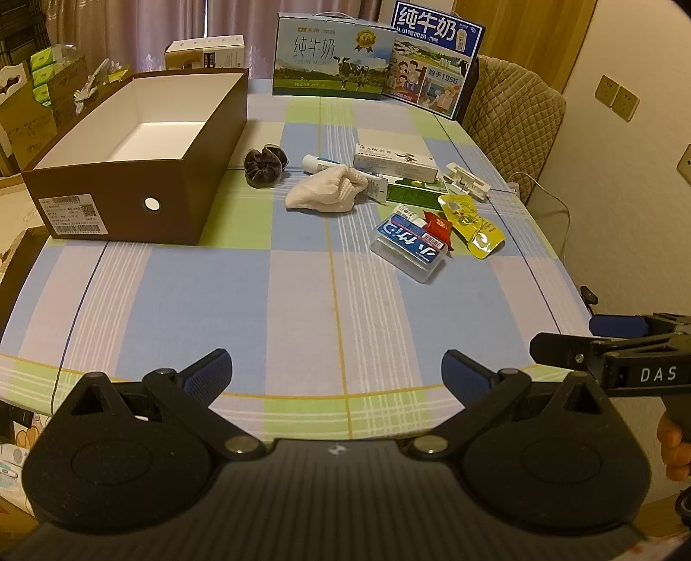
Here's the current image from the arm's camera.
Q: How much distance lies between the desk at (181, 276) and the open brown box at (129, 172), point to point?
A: Approximately 12.2 cm.
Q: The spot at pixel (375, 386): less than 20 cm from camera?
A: No.
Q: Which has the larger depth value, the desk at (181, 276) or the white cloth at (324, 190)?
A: The white cloth.
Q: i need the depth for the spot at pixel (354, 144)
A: Approximately 53.8 cm.
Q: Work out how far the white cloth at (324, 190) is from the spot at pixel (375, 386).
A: Approximately 23.0 cm.
